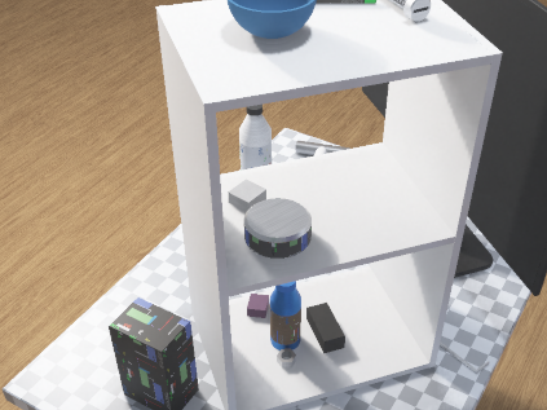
- The bolt located at (410, 4) is how far from the camera? [mm] Use a full sentence.
- From the lens, the bolt located at (410, 4) is about 832 mm away.
- is the can located at (277, 228) further away than 400 mm from cam
- Yes
- Judging from the image, how far is the box located at (155, 357) from the bolt located at (410, 4)? [mm] Use a full sentence.
- Taking depth into account, the box located at (155, 357) and the bolt located at (410, 4) are 539 mm apart.
